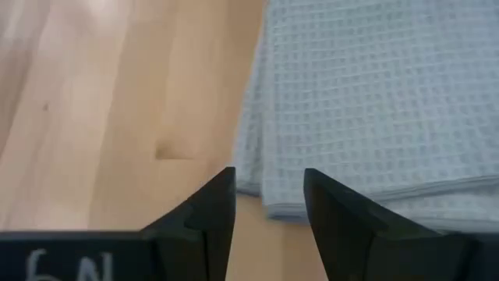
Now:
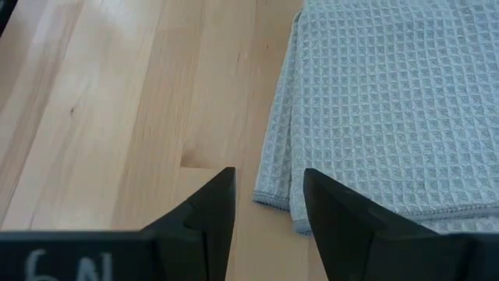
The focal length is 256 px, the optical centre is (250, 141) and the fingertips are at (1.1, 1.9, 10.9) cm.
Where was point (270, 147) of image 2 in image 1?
[243, 134]
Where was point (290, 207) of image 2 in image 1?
[261, 193]
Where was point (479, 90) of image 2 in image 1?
[445, 69]
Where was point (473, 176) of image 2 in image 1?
[440, 154]
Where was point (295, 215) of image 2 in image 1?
[266, 201]
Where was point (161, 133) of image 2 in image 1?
[135, 126]
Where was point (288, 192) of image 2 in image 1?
[260, 178]
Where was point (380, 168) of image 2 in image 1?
[350, 151]
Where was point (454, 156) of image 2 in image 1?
[423, 135]
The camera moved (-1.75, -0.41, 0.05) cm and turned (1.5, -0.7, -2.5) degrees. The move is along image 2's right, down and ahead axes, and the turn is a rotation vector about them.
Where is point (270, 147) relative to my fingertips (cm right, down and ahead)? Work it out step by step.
In image 1: (243, 134)
Lens distortion: small
Corrected for the turn = (243, 134) rotated by (-1.5, 0.7, 2.5) degrees = (246, 140)
Shift in x = 246 - 270 = -24 px
Pixels from centre = 246 - 250 = -4 px
Depth = (focal length · move right - pixels from centre · move ahead) / shift = (256 · (-1.75) - (-4) · 0.05) / (-24) = (-448 - (-0.2)) / (-24) = -447.8 / (-24) = 18.7 cm
Right of the camera = (x - centre x) · depth / focal length = (270 - 250) · 18.7 / 256 = 1.5 cm
Down from the camera = (y - centre y) · depth / focal length = (147 - 141) · 18.7 / 256 = 0.4 cm
Offset = (right, down, depth) - fingertips = (1.5, 0.4, 18.7) - (1.1, 1.9, 10.9) = (0.4, -1.5, 7.8) cm
Between the fingers? no
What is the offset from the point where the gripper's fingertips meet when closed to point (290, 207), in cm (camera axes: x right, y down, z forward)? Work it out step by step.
In image 1: (261, 193)
Lens distortion: small
Corrected for the turn = (261, 193) rotated by (-1.5, 0.7, 2.5) degrees = (262, 201)
Shift in x = 262 - 290 = -28 px
Pixels from centre = 262 - 250 = 12 px
Depth = (focal length · move right - pixels from centre · move ahead) / shift = (256 · (-1.75) - 12 · 0.05) / (-28) = (-448 - 0.6) / (-28) = -448.6 / (-28) = 16.0 cm
Right of the camera = (x - centre x) · depth / focal length = (290 - 250) · 16.0 / 256 = 2.5 cm
Down from the camera = (y - centre y) · depth / focal length = (207 - 141) · 16.0 / 256 = 4.1 cm
Offset = (right, down, depth) - fingertips = (2.5, 4.1, 16.0) - (1.1, 1.9, 10.9) = (1.4, 2.2, 5.1) cm
Between the fingers? no
